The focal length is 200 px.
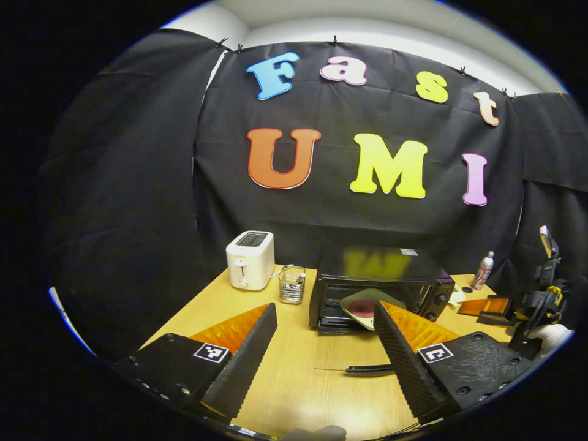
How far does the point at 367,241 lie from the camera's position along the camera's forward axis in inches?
29.79

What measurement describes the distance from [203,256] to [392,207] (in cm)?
87.5

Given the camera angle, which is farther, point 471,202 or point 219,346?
point 471,202

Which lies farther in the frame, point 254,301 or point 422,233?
point 422,233

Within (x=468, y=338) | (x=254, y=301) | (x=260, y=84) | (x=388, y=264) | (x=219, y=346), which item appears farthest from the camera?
(x=260, y=84)

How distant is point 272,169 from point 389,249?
564mm

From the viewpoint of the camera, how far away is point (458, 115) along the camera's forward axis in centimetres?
55.8

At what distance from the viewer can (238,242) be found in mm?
589

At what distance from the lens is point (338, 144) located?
2.416ft

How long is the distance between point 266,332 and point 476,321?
0.631 metres

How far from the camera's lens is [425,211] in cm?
68.9

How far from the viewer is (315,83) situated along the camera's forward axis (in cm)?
67.8

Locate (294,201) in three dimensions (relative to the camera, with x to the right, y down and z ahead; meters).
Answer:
(0.000, -0.088, 0.790)

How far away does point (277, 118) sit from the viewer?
2.446 ft

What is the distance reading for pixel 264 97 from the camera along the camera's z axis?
0.727 meters

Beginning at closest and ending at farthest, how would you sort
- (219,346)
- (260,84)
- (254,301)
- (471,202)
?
(219,346), (254,301), (471,202), (260,84)

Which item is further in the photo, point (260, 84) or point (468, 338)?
point (260, 84)

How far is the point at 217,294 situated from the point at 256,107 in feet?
2.774

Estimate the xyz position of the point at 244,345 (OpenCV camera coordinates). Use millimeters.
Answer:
(-31, 75, 84)

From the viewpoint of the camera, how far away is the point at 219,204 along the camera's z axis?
82.0 centimetres

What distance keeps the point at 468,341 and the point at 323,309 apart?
37.0 cm

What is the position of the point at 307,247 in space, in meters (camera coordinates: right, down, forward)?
(0.056, 0.129, 0.807)

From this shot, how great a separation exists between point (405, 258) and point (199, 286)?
885 mm
